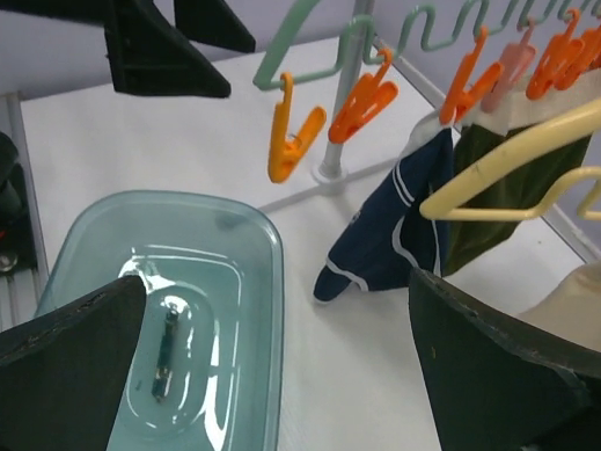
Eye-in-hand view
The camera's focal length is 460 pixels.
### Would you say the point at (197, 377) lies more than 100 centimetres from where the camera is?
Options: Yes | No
No

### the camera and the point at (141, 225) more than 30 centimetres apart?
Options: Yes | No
Yes

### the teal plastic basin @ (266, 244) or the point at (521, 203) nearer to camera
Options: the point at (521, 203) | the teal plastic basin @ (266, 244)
the point at (521, 203)

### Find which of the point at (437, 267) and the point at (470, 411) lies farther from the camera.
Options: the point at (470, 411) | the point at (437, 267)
the point at (437, 267)

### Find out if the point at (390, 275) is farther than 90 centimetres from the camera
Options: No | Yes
No

